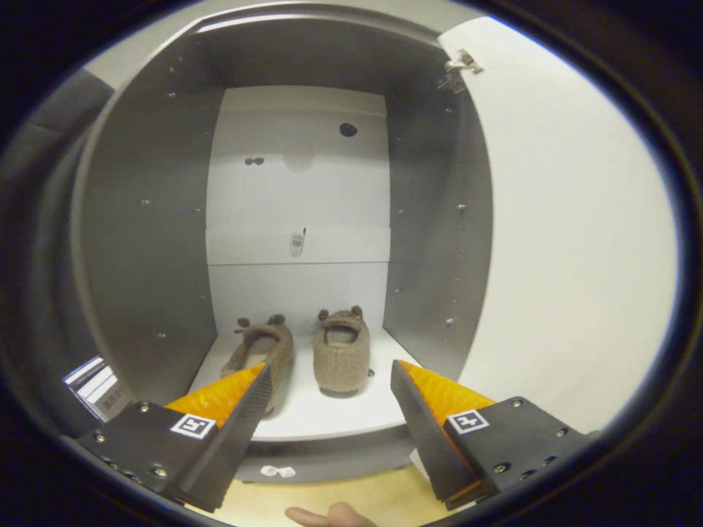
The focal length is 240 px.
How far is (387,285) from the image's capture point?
46.3 centimetres

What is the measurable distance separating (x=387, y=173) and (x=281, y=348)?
0.400 meters

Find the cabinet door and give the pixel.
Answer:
(576, 234)

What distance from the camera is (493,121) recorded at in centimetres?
17.1

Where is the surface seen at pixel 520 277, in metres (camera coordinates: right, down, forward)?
(0.149, 0.012, 0.173)

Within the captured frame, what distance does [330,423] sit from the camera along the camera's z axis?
8.18 inches

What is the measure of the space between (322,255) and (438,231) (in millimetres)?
207

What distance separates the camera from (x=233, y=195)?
0.370m

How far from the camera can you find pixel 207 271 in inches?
14.44

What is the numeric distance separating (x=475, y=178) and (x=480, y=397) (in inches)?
9.25

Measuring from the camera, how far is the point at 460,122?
22.0cm

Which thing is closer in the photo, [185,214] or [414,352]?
[185,214]

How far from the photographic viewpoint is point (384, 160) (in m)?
0.439

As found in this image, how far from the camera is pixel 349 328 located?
0.347 m

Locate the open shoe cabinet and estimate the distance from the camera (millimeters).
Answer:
(151, 241), 185 millimeters

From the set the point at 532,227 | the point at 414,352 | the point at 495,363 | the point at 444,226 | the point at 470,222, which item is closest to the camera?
the point at 532,227

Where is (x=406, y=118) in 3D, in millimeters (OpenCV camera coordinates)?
(104, -301, 350)

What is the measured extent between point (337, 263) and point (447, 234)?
210mm

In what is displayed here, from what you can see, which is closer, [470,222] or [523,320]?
[523,320]
